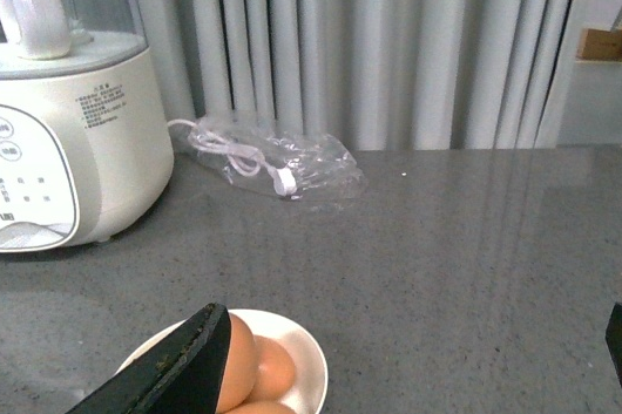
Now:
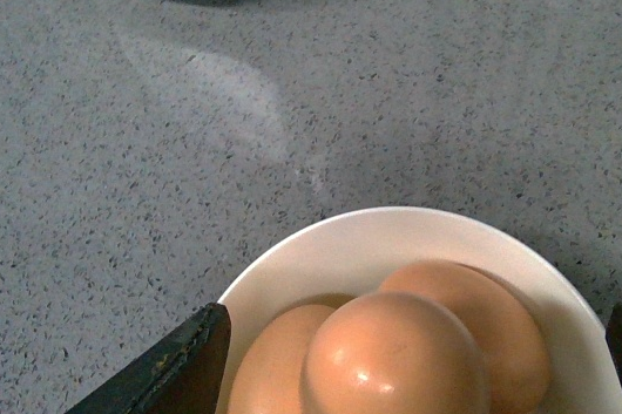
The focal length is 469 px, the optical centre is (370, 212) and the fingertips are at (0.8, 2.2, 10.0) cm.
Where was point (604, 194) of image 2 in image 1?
[318, 306]
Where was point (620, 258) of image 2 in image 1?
[329, 330]
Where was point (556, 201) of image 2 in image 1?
[294, 314]
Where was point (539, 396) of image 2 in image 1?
[291, 379]
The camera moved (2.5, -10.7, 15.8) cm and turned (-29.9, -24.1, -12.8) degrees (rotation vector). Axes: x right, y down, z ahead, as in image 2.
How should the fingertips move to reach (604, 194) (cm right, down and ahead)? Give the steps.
Same point in image 1: (318, 306)
Lens distortion: small
Corrected for the turn = (318, 306) rotated by (29.9, 24.1, 12.8) degrees = (534, 60)
Disparity in y = 60 − 194 = -134 px
Pixels from centre = 60 − 212 = -152 px
Depth = (focal length × move down − pixels from centre × move ahead) / disparity = (469 × (-10.7) − (-152) × 15.8) / (-134) = (-5018.3 − (-2401.6)) / (-134) = -2616.7 / (-134) = 19.5 cm
Right of the camera = (x − centre x) × depth / focal length = (604 − 370) × 19.5 / 469 = 9.7 cm
Down from the camera = (y − centre y) × depth / focal length = (194 − 212) × 19.5 / 469 = -0.7 cm
Offset = (right, down, depth) − fingertips = (9.7, -0.7, 19.5) − (0.8, 2.2, 10.0) = (8.9, -2.9, 9.5) cm
Between the fingers? no
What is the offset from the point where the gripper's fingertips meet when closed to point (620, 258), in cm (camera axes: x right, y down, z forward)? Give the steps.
Same point in image 1: (329, 330)
Lens distortion: small
Corrected for the turn = (329, 330) rotated by (29.9, 24.1, 12.8) degrees = (538, 89)
Disparity in y = 89 − 258 = -169 px
Pixels from centre = 89 − 212 = -123 px
Depth = (focal length × move down − pixels from centre × move ahead) / disparity = (469 × (-10.7) − (-123) × 15.8) / (-169) = (-5018.3 − (-1943.4)) / (-169) = -3074.9 / (-169) = 18.2 cm
Right of the camera = (x − centre x) × depth / focal length = (620 − 370) × 18.2 / 469 = 9.7 cm
Down from the camera = (y − centre y) × depth / focal length = (258 − 212) × 18.2 / 469 = 1.8 cm
Offset = (right, down, depth) − fingertips = (9.7, 1.8, 18.2) − (0.8, 2.2, 10.0) = (8.9, -0.4, 8.2) cm
Between the fingers? no
